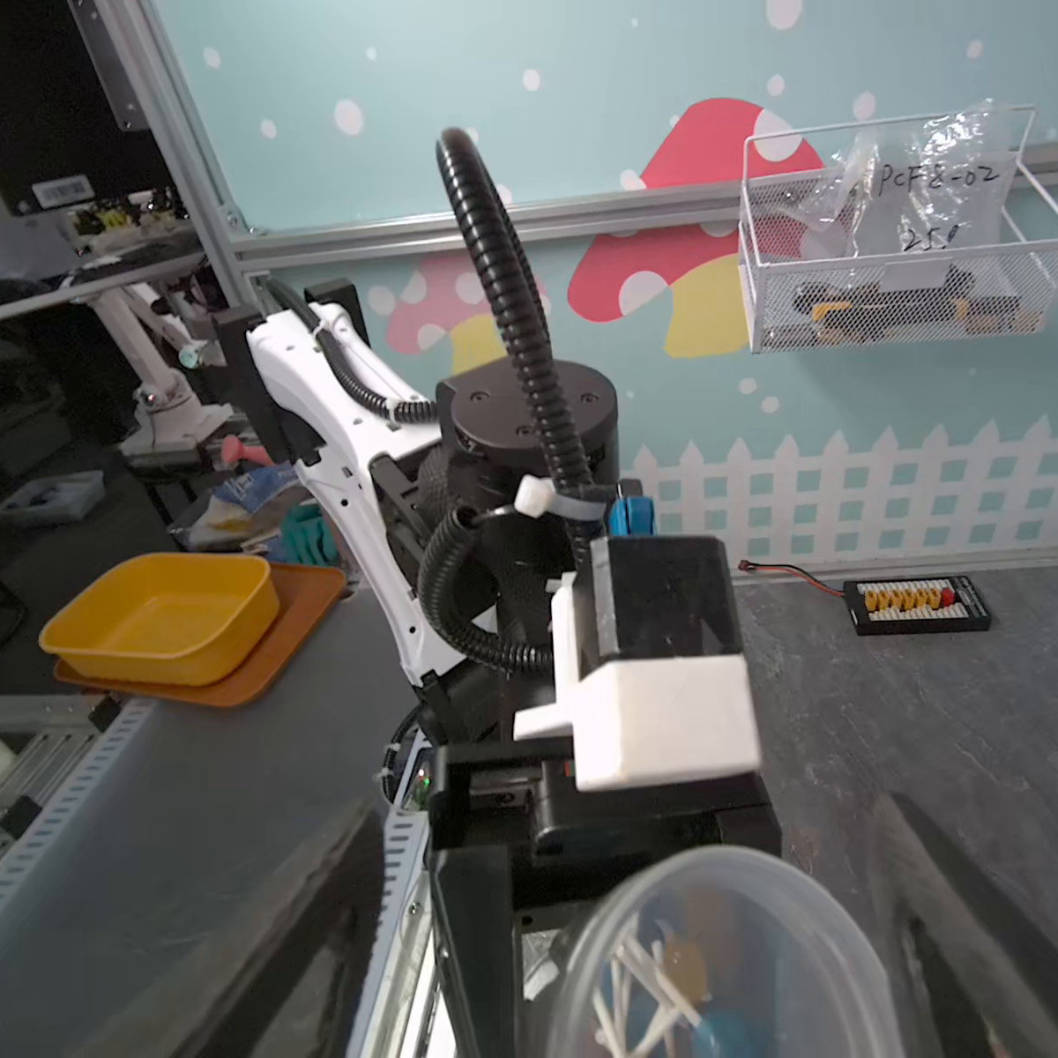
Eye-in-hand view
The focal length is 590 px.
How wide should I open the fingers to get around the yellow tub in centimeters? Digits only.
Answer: 25.9
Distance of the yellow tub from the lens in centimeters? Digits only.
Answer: 79.4
